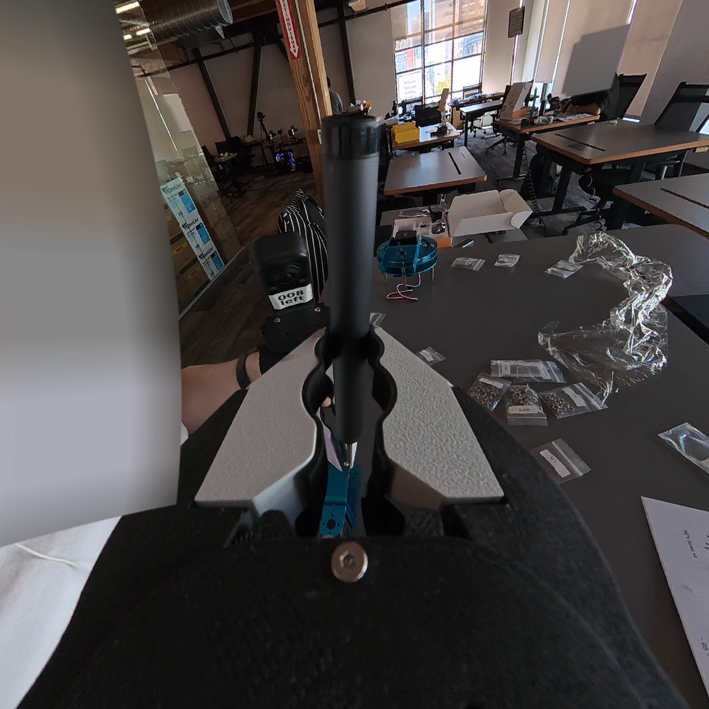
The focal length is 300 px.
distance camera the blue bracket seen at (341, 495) Depth: 0.272m.
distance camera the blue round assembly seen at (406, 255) Depth: 0.544m.
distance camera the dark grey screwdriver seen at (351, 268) Depth: 0.105m.
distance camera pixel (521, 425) Depth: 0.349m.
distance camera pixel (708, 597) Depth: 0.219m.
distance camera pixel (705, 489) Depth: 0.272m.
